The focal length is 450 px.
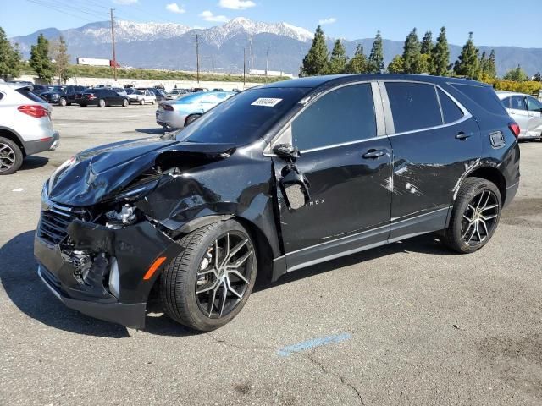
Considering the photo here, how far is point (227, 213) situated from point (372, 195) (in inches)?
54.7

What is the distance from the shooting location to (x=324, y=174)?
3.51 metres

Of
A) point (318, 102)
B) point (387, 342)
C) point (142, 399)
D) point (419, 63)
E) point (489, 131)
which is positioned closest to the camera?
point (142, 399)

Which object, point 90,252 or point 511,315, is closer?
point 90,252

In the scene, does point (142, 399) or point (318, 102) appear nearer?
point (142, 399)

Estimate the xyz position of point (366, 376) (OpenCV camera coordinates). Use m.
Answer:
(0.57, 1.04, 2.71)

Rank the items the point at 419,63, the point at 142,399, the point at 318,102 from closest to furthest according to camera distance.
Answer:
1. the point at 142,399
2. the point at 318,102
3. the point at 419,63

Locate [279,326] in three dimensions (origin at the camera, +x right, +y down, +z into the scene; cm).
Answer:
(6, 90, 327)

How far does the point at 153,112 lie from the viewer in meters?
30.8

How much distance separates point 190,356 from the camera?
288 centimetres

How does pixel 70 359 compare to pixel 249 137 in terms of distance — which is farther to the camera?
pixel 249 137

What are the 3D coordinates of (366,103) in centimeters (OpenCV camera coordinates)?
(84, -87, 396)

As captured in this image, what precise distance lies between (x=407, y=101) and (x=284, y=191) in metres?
1.75

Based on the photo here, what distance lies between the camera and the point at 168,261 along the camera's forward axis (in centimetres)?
283

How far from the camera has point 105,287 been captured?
9.21ft

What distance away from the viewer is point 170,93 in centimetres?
5794

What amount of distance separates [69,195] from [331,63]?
244ft

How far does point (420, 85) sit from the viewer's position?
175 inches

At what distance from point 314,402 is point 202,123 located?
104 inches

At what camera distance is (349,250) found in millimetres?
3844

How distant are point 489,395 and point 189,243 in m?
1.98

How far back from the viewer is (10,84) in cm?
868

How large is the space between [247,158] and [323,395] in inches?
64.5
